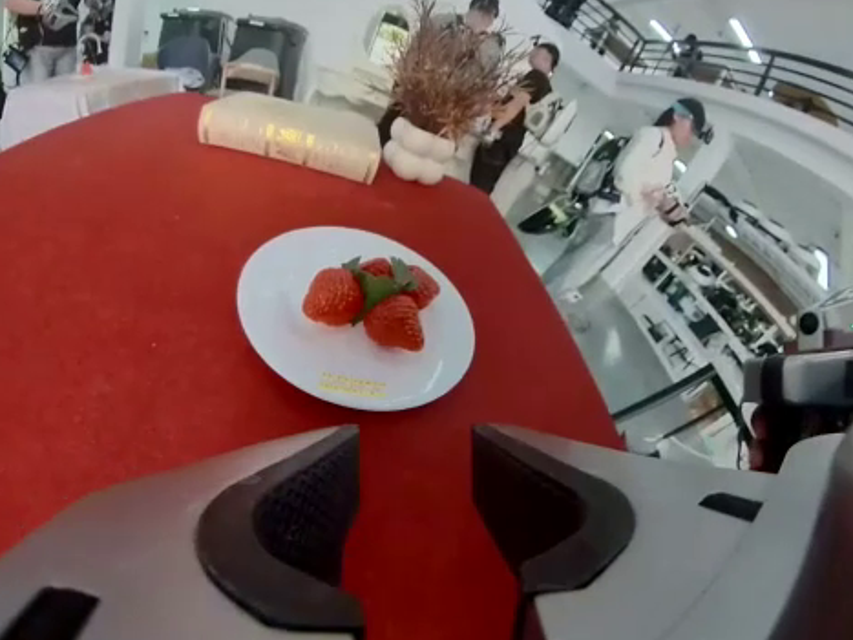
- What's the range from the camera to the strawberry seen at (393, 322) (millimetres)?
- 140 millimetres
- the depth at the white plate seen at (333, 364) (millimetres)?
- 132 millimetres
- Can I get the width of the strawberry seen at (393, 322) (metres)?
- 0.030 metres
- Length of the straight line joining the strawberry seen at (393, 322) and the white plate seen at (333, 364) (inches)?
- 1.5 inches
